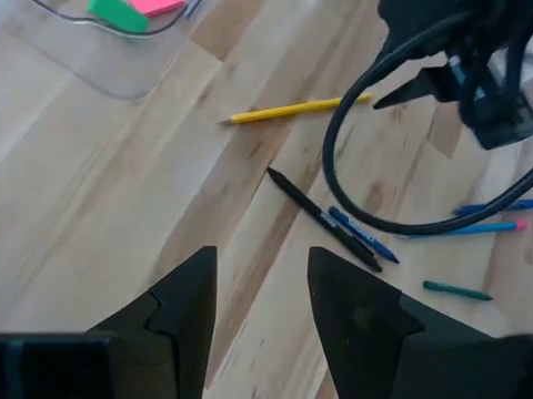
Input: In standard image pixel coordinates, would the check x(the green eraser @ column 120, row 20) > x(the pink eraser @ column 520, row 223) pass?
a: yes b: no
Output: b: no
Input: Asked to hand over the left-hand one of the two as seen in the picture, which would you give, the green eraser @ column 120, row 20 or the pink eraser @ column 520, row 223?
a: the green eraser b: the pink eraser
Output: a: the green eraser
